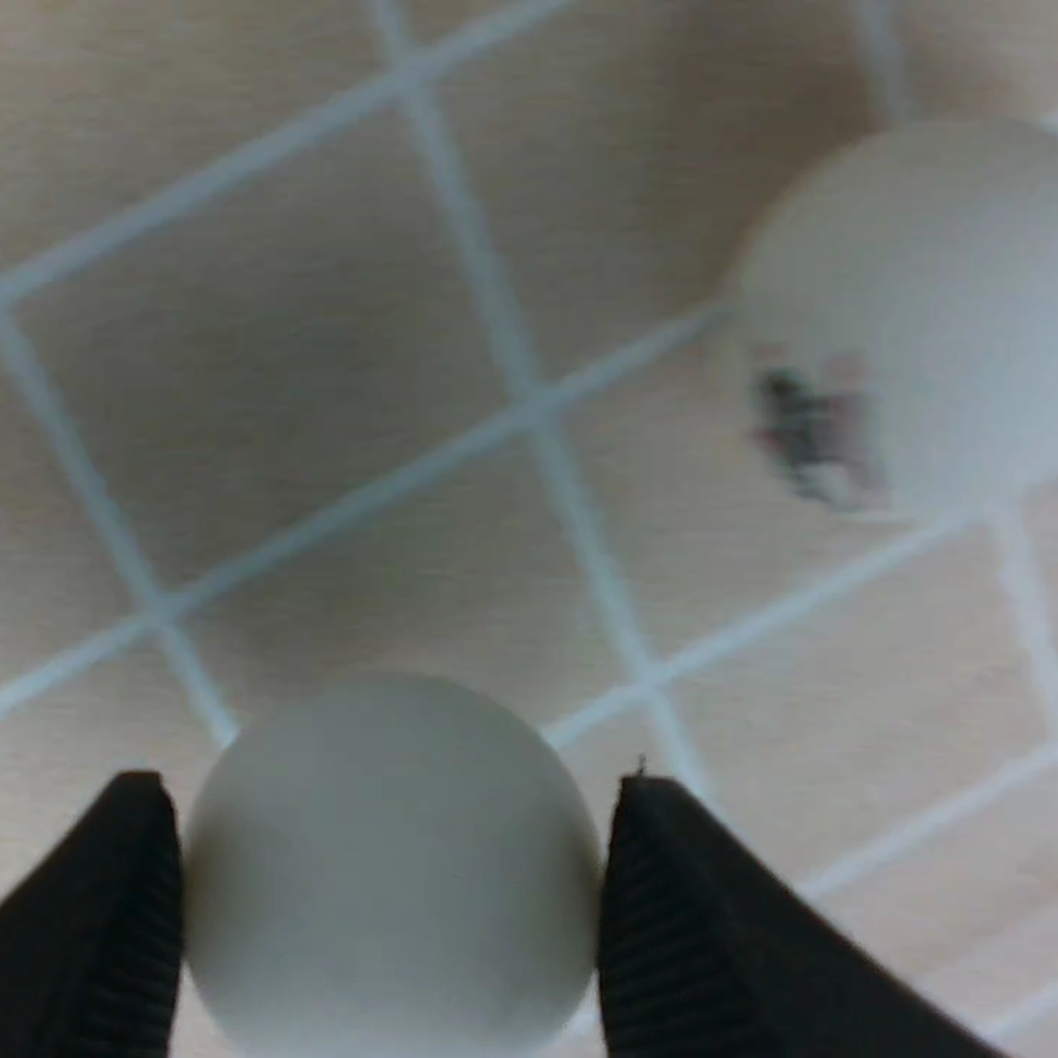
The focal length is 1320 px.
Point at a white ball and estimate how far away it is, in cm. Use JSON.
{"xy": [942, 284], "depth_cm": 11.7}
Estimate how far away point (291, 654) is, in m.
0.15
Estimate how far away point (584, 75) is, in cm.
13.8
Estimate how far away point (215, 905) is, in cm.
10.9
